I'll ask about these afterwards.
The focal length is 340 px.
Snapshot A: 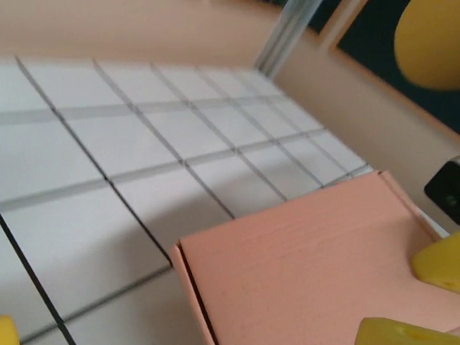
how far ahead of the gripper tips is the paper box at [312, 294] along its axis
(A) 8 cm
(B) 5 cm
(A) 8 cm
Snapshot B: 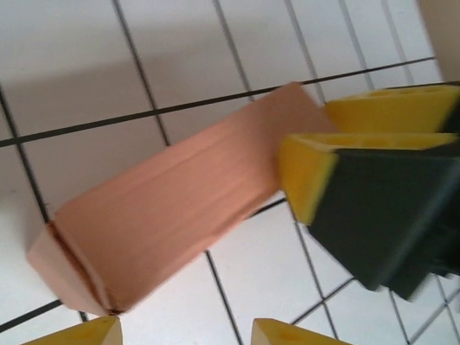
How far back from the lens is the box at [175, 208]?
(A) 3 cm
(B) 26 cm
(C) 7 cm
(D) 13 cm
(D) 13 cm
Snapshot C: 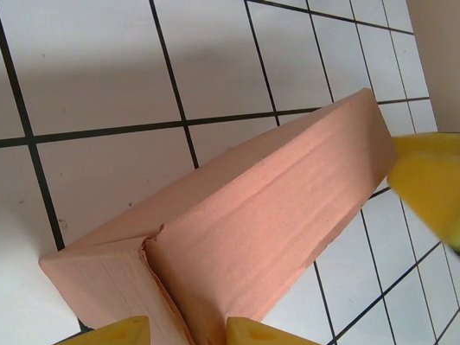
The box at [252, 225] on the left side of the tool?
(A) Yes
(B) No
(B) No
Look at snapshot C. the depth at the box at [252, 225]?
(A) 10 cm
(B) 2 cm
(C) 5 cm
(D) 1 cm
(A) 10 cm
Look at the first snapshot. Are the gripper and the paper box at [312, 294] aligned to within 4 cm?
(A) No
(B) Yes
(A) No
